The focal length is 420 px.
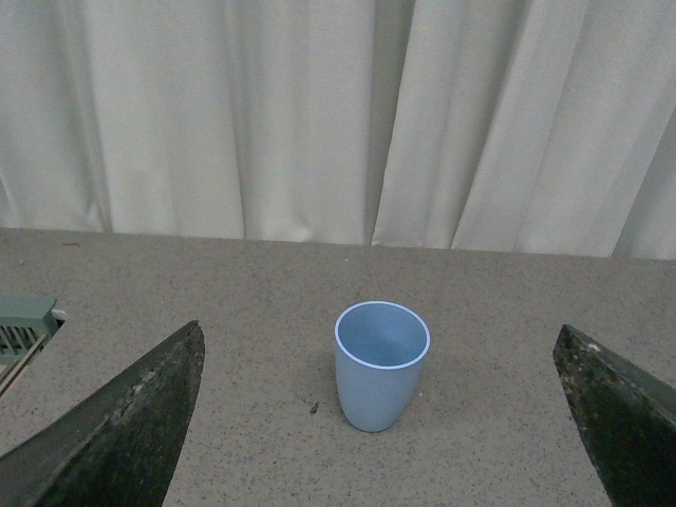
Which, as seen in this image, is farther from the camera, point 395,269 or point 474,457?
point 395,269

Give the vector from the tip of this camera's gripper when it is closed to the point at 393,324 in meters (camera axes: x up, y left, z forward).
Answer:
(-0.038, -0.043, 0.286)

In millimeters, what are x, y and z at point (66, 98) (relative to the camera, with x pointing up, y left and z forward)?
(218, 367, 564)

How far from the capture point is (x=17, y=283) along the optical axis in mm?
547

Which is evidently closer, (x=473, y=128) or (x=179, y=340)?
(x=179, y=340)

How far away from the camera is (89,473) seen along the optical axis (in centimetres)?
6.0

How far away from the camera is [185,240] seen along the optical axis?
65.1cm

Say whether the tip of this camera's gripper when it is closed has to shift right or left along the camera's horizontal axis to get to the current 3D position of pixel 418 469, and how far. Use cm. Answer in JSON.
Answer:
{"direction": "right", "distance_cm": 6.1}

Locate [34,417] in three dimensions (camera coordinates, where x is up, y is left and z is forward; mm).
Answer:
(-146, 279, 385)

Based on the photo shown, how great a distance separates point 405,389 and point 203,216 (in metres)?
0.43

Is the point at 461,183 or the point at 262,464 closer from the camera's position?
the point at 262,464

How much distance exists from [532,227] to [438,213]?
0.15 m

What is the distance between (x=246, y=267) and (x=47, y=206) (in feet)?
1.09

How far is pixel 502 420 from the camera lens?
407 mm

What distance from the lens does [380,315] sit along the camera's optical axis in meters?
0.39

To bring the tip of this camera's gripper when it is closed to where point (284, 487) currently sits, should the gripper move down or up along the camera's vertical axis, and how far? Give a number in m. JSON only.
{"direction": "down", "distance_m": 0.165}

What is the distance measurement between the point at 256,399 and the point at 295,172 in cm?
33.2

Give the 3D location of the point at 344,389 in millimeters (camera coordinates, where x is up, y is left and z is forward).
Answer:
(-109, -6, 356)

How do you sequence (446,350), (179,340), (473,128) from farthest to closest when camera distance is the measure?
(473,128) → (446,350) → (179,340)

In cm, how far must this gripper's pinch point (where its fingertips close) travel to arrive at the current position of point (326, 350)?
37.9

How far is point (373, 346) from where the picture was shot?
0.41 m

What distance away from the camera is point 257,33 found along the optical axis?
513mm

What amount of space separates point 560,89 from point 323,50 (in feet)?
0.99

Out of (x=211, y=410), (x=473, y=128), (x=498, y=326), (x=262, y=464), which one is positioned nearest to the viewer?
(x=262, y=464)

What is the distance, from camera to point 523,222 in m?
0.65

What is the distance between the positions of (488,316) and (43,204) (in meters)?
0.67

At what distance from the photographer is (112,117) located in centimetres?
56.0
